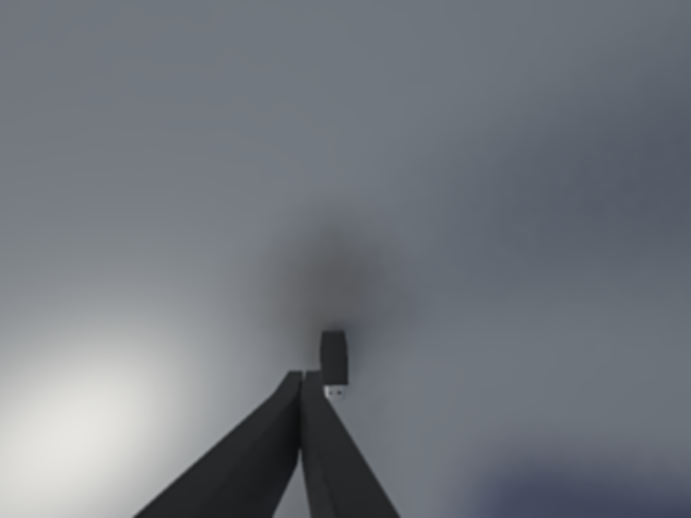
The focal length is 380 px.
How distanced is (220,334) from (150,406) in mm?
44

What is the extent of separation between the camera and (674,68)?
6.42 inches

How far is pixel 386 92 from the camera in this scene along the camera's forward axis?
0.16m

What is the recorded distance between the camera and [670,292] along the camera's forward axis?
166 millimetres

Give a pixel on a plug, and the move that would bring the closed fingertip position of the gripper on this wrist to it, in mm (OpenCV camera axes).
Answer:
(334, 364), offset (10, -6, 25)

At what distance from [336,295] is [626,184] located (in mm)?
128

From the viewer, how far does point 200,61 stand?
15.6 centimetres

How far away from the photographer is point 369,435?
16.3 centimetres

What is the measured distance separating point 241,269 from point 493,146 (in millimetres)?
117

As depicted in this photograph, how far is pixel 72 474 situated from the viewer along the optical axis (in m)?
0.16

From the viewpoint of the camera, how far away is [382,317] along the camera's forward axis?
0.532 ft

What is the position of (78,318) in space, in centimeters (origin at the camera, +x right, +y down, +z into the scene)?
(-11.4, 2.6, 15.8)

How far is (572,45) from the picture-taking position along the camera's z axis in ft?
0.53

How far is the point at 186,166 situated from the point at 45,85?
0.07m

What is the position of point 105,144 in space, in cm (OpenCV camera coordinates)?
(-10.1, -4.8, 15.6)
